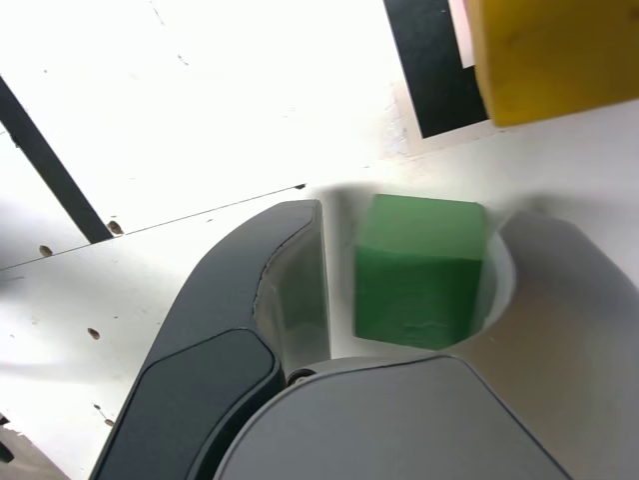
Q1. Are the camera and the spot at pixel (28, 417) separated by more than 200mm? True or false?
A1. true

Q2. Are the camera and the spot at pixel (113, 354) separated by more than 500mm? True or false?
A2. false

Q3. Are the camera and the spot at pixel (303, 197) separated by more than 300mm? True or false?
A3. false

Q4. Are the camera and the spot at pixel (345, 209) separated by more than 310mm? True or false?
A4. false

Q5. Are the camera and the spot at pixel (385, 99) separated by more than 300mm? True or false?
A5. false

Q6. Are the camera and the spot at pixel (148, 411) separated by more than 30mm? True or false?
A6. true

